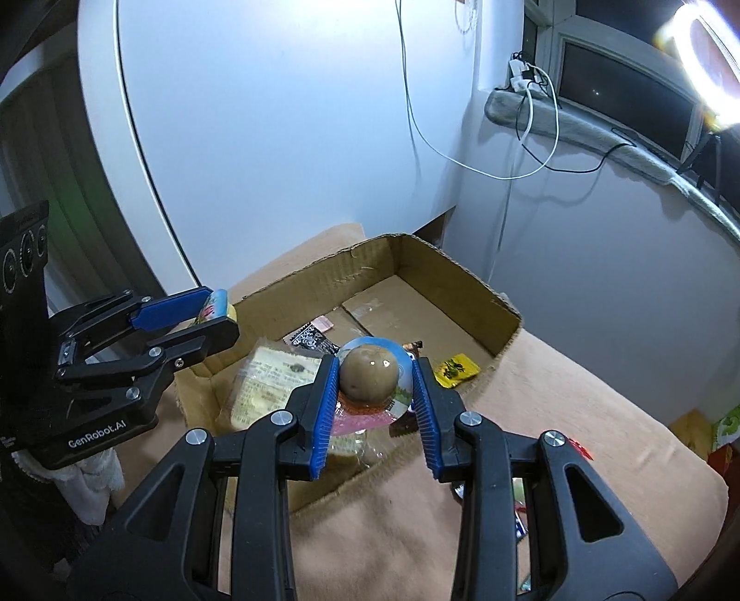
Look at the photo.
**Question:** Estimate depth: the surface at (251, 71). [cm]
**Answer:** 20.6 cm

**Question:** Straight-line distance, the surface at (315, 175) to the surface at (375, 159) (cm)?
**Answer:** 11.5 cm

**Question:** More than 23 cm between the camera and the surface at (416, 282)?
**Answer:** yep

**Question:** The surface at (315, 175) is how far from the camera (cm)?
**Answer:** 35.1 cm

**Question:** In this image, which is closer: the surface at (375, 159) or the surface at (302, 193)?
**Answer:** the surface at (302, 193)

